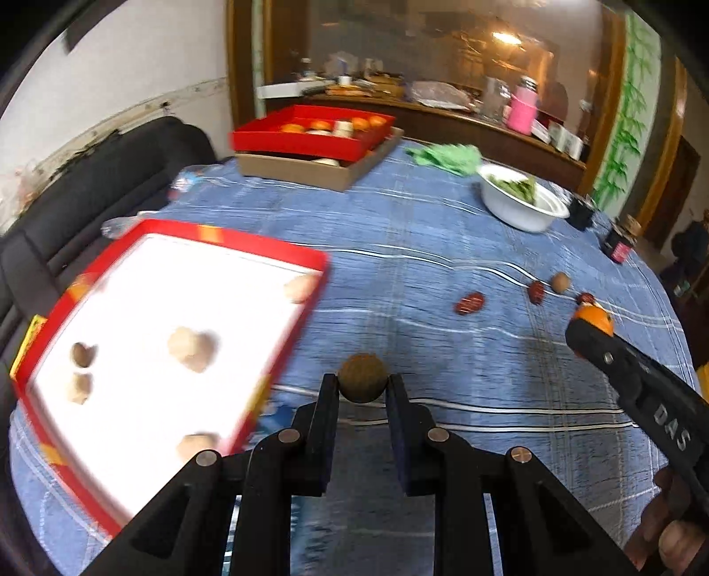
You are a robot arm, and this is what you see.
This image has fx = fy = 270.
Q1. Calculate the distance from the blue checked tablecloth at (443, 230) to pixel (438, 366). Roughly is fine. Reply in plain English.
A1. The distance is about 18 cm.

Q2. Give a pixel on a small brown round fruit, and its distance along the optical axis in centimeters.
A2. (363, 377), 11 cm

